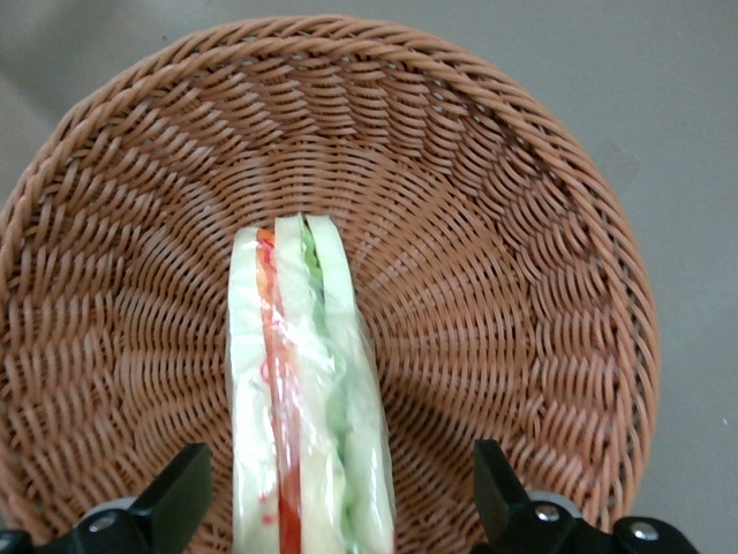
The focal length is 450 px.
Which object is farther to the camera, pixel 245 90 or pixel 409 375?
pixel 409 375

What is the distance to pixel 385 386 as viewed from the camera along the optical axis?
230mm

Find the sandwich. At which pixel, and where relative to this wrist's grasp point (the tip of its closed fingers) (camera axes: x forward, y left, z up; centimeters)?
(303,394), offset (-1.2, 1.1, 1.5)

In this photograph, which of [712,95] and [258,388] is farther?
[712,95]

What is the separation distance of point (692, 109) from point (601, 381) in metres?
0.156

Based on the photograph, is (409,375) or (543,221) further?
(409,375)

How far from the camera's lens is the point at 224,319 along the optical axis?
23.7 centimetres

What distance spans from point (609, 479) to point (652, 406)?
0.034 m

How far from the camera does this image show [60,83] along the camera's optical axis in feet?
0.812

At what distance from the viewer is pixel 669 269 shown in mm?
234

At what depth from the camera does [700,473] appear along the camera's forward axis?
234 mm

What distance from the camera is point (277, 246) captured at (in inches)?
6.84

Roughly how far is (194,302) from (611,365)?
0.200 meters

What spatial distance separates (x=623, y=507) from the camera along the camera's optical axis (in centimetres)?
18.1

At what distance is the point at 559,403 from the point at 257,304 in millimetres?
145

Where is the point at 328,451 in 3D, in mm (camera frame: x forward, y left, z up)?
(145, 14, -55)

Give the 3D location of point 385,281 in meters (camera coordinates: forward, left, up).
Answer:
(0.229, -0.007, 0.001)

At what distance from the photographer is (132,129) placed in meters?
0.198
